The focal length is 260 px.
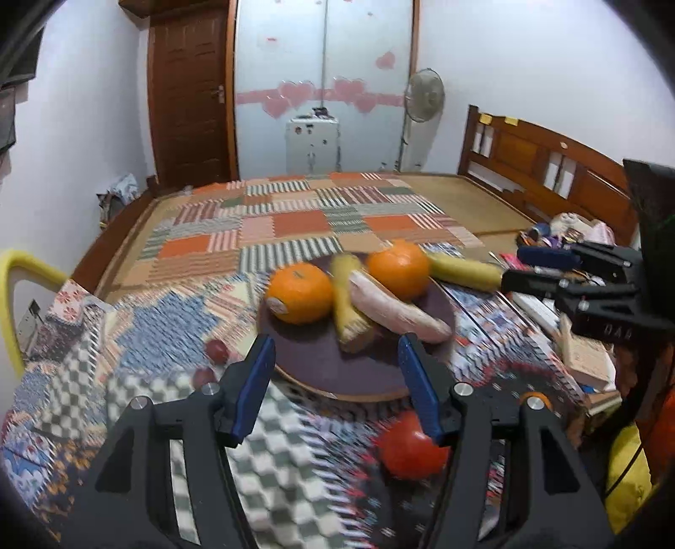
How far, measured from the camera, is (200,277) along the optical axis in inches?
23.78

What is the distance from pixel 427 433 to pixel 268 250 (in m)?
0.69

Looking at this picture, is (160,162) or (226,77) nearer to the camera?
(226,77)

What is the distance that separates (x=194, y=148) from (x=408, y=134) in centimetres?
204.3

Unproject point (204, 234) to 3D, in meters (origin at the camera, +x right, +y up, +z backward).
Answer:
(-0.444, 0.127, -0.776)

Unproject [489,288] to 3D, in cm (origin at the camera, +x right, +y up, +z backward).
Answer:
(19.3, -2.0, -29.1)

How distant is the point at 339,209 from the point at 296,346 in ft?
2.54

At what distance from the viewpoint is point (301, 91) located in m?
1.65

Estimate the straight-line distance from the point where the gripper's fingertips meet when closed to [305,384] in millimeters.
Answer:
73

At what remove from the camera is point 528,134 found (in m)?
0.96

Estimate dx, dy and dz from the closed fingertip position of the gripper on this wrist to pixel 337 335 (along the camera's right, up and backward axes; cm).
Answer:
(-0.1, -2.4, -10.9)

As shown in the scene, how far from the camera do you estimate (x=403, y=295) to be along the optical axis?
250 millimetres

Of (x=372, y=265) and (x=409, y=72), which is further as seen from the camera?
(x=409, y=72)

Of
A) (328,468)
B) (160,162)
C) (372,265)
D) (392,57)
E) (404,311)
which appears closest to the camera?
(328,468)

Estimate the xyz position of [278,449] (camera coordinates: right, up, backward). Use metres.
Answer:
(-0.044, -0.131, -0.156)

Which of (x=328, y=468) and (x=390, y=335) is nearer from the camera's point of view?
(x=328, y=468)

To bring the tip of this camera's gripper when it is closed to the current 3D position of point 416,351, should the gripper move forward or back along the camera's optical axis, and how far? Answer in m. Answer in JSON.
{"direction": "back", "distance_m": 0.031}

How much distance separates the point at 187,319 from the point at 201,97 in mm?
2606

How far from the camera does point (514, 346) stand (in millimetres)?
235

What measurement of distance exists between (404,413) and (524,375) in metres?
0.14

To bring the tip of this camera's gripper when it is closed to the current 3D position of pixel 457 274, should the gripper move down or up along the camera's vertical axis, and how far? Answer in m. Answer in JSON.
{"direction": "up", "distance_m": 0.033}

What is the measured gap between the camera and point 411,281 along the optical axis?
0.24 meters

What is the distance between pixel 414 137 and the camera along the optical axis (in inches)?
74.87

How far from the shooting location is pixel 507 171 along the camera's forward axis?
1.18m

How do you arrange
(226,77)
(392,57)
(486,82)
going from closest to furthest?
1. (486,82)
2. (226,77)
3. (392,57)

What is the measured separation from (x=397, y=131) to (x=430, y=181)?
100.6 cm

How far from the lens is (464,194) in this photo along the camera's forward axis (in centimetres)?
124.9
